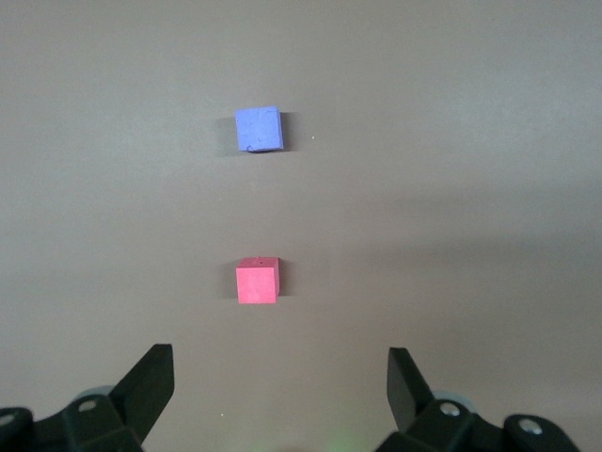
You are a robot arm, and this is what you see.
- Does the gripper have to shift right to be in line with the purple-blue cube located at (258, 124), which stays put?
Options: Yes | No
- No
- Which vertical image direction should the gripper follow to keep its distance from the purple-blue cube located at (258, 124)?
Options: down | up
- down
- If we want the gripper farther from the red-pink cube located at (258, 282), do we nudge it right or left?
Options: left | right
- right
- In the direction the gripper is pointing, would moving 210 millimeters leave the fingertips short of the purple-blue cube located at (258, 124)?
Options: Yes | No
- Yes
